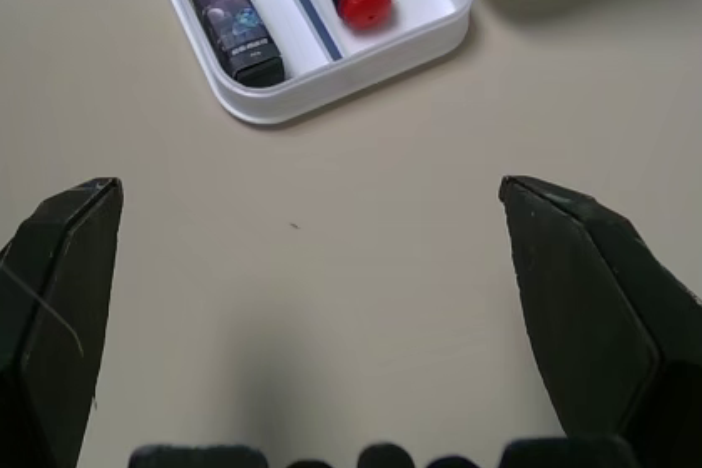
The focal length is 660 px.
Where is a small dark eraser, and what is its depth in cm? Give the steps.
Pixel: (246, 50)
Edge pixels: (210, 44), (261, 19)
Span in pixels = sqrt((261 - 210)^2 + (44 - 19)^2) = 57 px
Actual span: about 1.7 cm
Depth = focal length * actual span / span in pixels = 660 * 1.7 / 57 = 19.7 cm
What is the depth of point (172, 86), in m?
0.209
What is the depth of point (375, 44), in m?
0.190
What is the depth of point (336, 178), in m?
0.189
